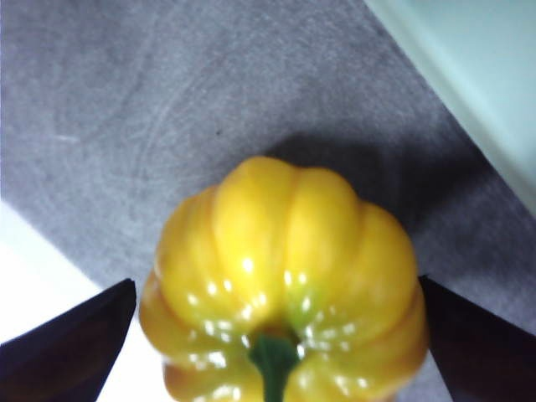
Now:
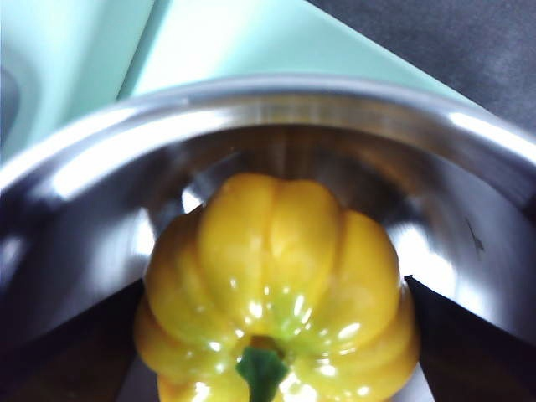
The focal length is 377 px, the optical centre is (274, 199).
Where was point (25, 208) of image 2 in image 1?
out of view
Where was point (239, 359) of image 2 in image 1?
moved
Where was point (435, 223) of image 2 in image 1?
out of view
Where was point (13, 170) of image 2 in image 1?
out of view
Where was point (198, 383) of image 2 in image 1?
moved
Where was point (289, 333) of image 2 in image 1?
moved
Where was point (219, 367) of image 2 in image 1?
moved
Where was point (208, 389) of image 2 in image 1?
moved
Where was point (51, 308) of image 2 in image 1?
out of view
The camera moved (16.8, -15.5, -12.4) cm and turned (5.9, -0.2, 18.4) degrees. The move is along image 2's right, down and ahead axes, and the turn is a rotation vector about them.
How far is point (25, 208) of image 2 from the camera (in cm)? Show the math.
Same point in image 1: out of view, so can't triangulate
Depth by eye ≈ 10.7 cm
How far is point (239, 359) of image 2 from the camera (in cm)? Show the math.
Same point in image 1: it moved, so can't triangulate
Depth by eye ≈ 8.8 cm
